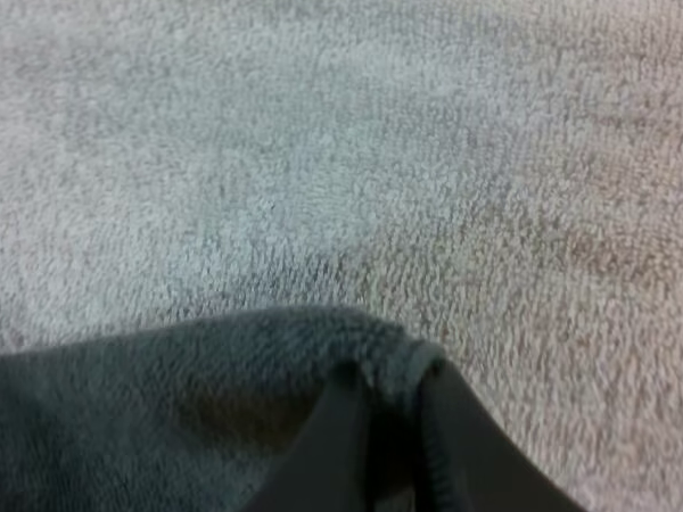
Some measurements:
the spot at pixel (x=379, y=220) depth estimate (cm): 21
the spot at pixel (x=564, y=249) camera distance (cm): 20
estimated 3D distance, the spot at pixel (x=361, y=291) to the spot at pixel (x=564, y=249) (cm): 6
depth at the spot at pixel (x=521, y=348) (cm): 20
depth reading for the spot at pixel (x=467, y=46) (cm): 21
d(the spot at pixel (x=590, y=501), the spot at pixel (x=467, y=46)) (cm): 14
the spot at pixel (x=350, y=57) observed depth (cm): 22
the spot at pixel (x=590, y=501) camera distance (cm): 19
